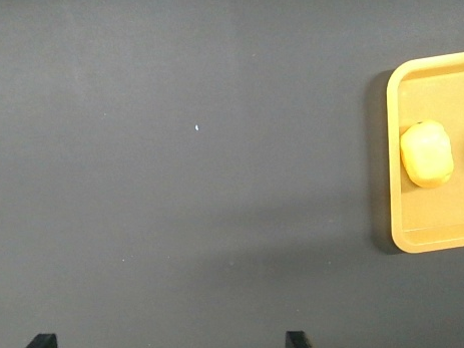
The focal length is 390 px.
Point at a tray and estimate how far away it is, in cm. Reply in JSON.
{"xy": [460, 90], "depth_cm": 52.6}
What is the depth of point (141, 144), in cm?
54.1
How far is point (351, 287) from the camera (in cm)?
59.5
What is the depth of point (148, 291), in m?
0.59
